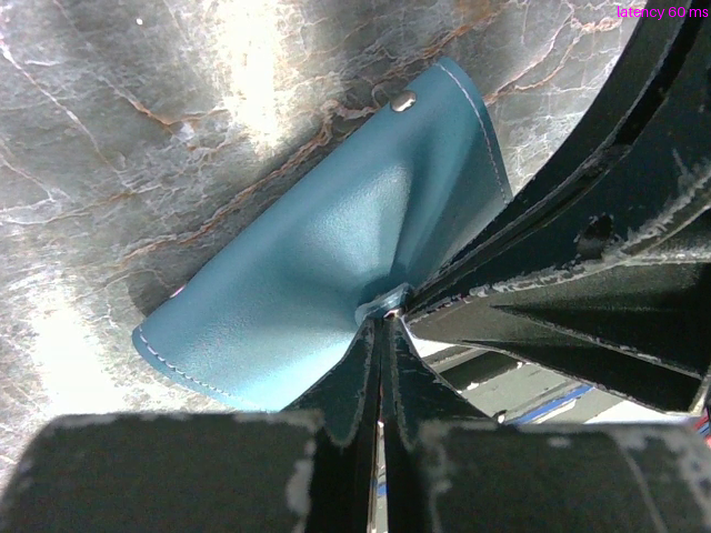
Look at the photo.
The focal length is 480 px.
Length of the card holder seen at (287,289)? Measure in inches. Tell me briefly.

Approximately 4.1 inches.

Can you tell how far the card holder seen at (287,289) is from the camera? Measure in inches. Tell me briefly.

Close to 5.0 inches.

